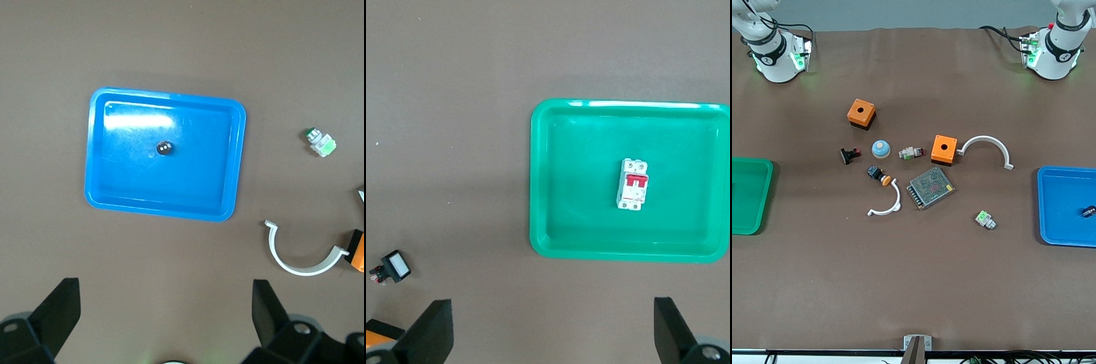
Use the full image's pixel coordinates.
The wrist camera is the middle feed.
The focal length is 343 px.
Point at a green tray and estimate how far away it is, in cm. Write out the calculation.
Pixel: (557, 188)
Endpoints: (630, 261), (636, 101)
Span in the image = sqrt((636 - 630)**2 + (261 - 101)**2) = 160 px
Actual span ~ 26.3 cm
Distance from the camera = focal length * actual span / span in the image = 343 * 26.3 / 160 = 56.4 cm
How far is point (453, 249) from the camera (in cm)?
61.0
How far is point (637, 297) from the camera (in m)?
0.612
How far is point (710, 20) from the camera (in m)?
0.542
